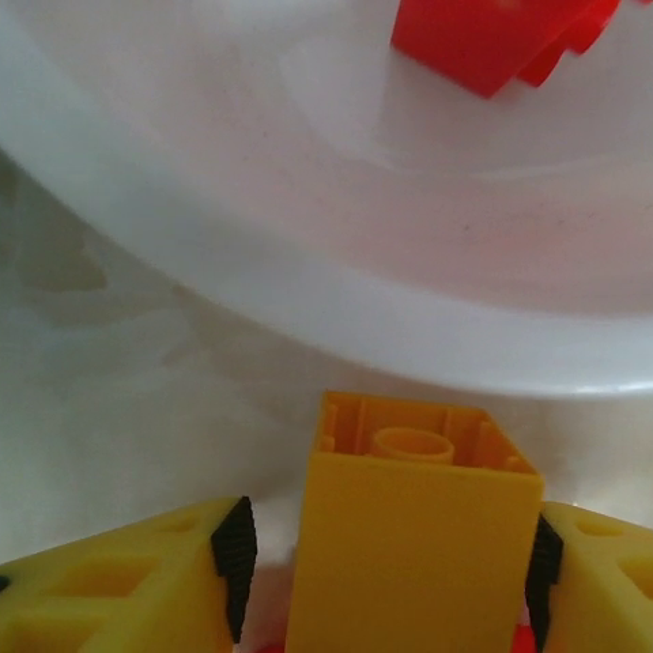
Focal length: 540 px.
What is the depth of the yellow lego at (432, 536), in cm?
7.2
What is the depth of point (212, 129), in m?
0.091
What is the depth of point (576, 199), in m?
0.096
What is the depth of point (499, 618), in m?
0.072
